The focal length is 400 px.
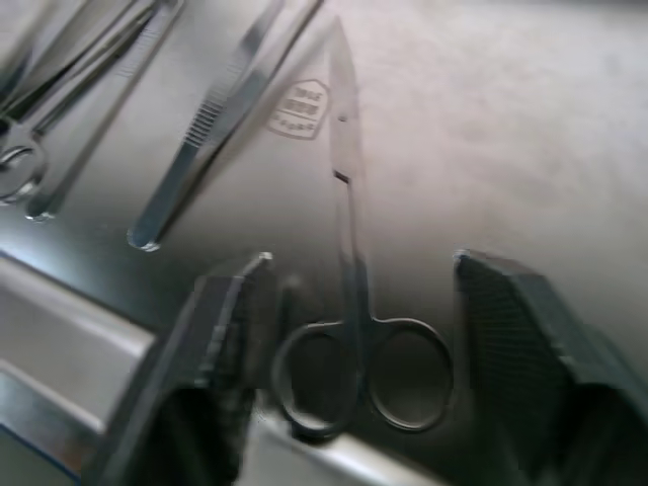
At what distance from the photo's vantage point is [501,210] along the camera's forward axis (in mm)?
118

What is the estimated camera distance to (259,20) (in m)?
0.163

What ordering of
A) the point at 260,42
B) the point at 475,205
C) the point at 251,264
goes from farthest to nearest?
the point at 260,42
the point at 475,205
the point at 251,264

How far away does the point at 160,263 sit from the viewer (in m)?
0.122

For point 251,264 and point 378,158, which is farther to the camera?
point 378,158

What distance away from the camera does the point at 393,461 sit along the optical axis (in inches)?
3.53

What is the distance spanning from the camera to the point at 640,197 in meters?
0.114

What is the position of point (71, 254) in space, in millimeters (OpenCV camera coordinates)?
(-83, 5, 128)

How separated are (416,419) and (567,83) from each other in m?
0.117

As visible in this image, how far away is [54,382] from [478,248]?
0.124 meters

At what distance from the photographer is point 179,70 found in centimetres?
16.0

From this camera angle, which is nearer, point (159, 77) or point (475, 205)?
point (475, 205)

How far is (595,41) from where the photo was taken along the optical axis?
0.134 meters

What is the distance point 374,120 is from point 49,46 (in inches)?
6.04

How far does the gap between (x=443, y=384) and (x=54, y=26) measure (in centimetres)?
22.0

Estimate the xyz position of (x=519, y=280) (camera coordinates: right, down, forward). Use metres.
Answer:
(0.038, 0.008, 0.076)

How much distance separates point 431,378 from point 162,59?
160mm

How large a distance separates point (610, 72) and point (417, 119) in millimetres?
65

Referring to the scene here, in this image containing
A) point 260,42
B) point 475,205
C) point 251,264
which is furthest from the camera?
point 260,42

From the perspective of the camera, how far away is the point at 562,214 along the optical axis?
11.6 cm

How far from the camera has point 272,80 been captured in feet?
0.491

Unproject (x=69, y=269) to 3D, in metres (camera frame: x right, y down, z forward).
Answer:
(-0.081, 0.009, 0.125)
